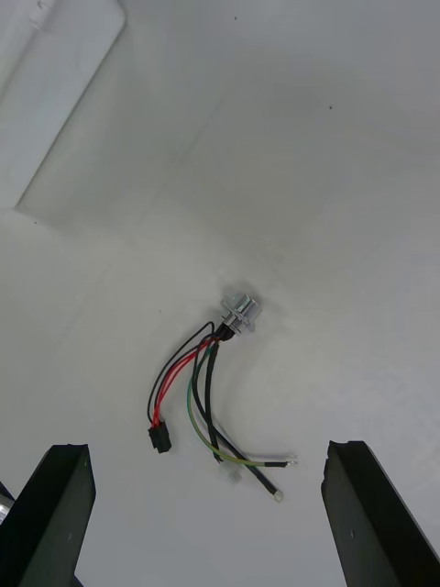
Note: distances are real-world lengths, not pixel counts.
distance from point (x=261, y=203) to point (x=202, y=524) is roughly 11.4 in
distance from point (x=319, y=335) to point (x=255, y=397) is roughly 3.0 in
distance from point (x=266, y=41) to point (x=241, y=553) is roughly 17.5 in
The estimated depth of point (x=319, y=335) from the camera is 11.5 in.
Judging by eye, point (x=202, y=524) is 12.6 in from the camera.
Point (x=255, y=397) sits 12.1 in from the camera.
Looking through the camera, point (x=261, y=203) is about 12.1 in away.
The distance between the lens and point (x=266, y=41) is 12.1 in.
